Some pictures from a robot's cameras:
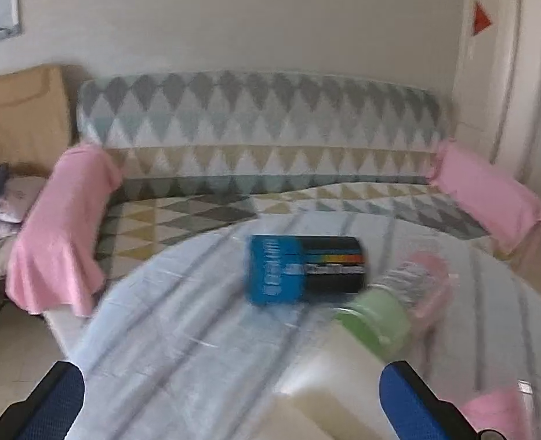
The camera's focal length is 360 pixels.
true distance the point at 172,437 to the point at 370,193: 131 centimeters
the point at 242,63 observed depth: 136 centimeters
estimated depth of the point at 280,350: 29 centimeters
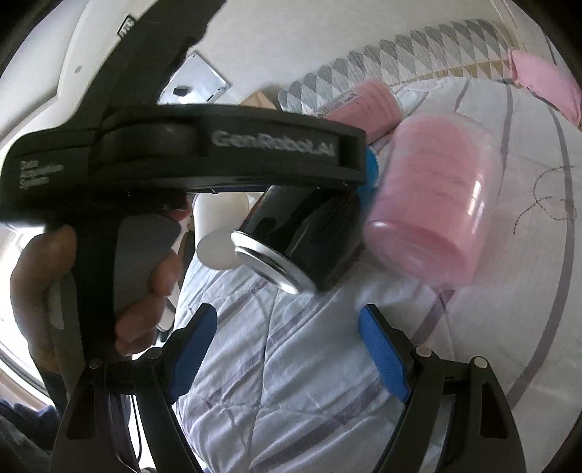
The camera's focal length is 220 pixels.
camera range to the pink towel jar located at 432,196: 7 centimeters
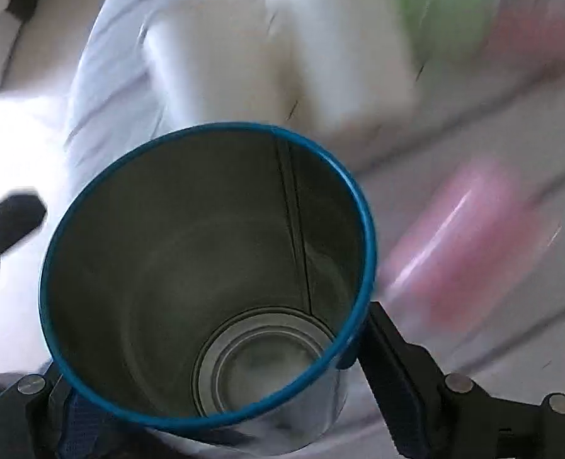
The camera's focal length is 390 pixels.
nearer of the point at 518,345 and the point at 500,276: the point at 500,276
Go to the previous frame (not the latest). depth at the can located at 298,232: 11 centimeters
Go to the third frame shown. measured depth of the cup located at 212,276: 14 centimeters
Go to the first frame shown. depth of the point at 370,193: 140 centimeters
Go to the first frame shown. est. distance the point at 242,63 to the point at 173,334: 130 centimeters
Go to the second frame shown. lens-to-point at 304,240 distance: 11 centimeters
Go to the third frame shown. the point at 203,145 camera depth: 11 centimeters
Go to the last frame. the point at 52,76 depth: 112 centimeters
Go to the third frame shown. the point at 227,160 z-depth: 11 centimeters
